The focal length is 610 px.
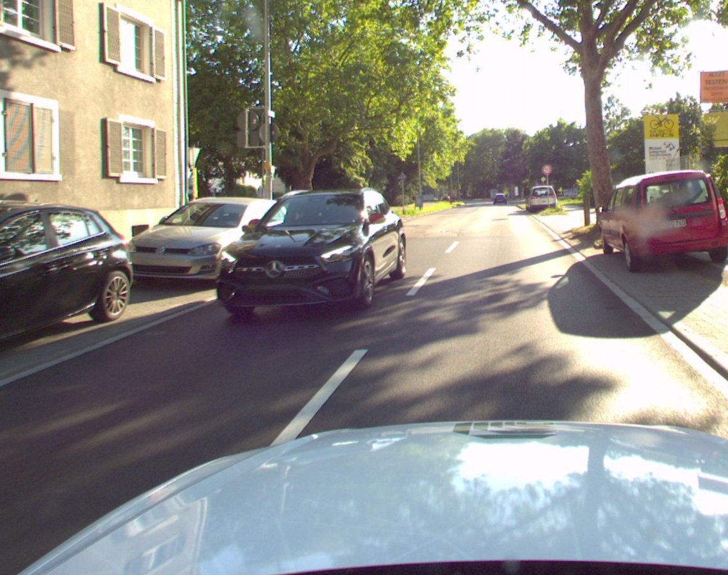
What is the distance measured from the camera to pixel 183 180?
2019cm

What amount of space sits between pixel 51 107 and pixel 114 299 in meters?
8.02

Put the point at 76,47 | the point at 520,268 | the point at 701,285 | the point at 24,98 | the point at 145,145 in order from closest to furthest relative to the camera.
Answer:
the point at 701,285
the point at 520,268
the point at 24,98
the point at 76,47
the point at 145,145

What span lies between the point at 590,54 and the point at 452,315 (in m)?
11.6

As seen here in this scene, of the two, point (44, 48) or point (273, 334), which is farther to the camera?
point (44, 48)

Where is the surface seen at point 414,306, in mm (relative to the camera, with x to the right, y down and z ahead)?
(711, 232, 8060)

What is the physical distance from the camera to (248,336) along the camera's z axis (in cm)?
732

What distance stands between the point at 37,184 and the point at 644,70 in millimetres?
18878

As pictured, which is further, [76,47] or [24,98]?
[76,47]

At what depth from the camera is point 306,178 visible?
156ft

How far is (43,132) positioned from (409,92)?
3185 cm

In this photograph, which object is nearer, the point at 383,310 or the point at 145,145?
the point at 383,310

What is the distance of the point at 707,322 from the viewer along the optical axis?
5.93 metres

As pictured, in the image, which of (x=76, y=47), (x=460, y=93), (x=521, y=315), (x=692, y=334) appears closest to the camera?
(x=692, y=334)

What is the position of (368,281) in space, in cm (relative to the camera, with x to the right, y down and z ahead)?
(12, -9, 831)

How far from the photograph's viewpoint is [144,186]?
60.0 feet

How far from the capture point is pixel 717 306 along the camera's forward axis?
655 centimetres

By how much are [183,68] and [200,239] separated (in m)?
10.8

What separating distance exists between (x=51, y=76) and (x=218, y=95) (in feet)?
82.0

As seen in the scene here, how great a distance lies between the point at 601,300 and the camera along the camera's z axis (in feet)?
25.4

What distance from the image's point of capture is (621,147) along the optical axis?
62686 mm

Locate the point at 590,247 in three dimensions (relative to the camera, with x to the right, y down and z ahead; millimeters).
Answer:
(5393, -851, 13854)

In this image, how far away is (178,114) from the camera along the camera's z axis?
19.7 metres
